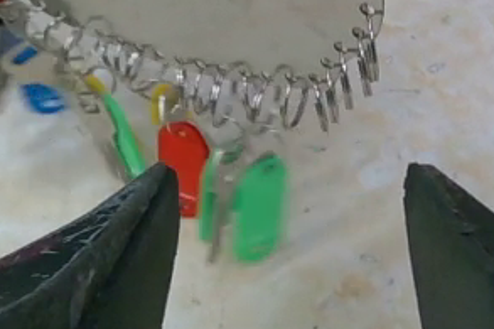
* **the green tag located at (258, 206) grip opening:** 2 centimeters
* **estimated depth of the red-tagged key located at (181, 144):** 26 centimeters
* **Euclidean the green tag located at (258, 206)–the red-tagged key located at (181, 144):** 4 centimeters
